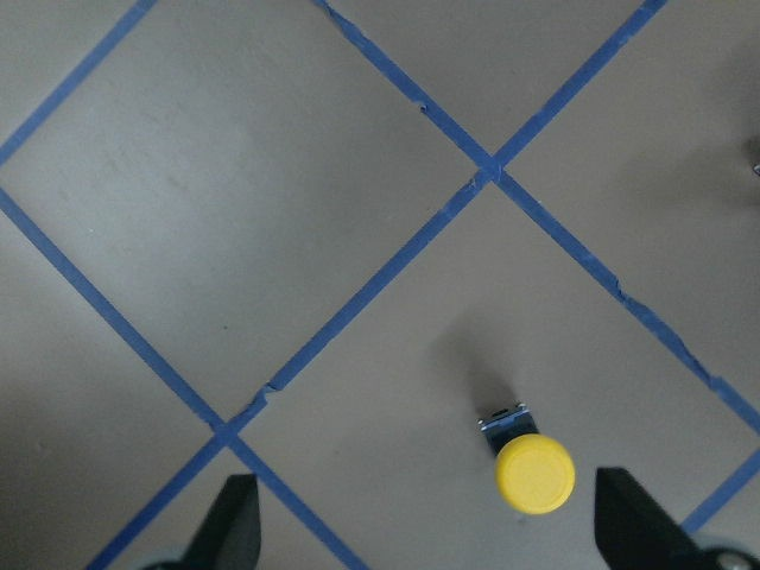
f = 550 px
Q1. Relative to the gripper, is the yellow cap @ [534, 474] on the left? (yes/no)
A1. no

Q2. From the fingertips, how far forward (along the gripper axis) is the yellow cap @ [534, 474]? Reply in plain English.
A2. Only counting the approach direction, the yellow cap @ [534, 474] is forward of the fingertip plane by 10.3 cm.

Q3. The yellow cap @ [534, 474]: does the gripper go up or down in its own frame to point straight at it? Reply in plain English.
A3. For pointing at the yellow cap @ [534, 474], the required vertical shift in the gripper frame is down.

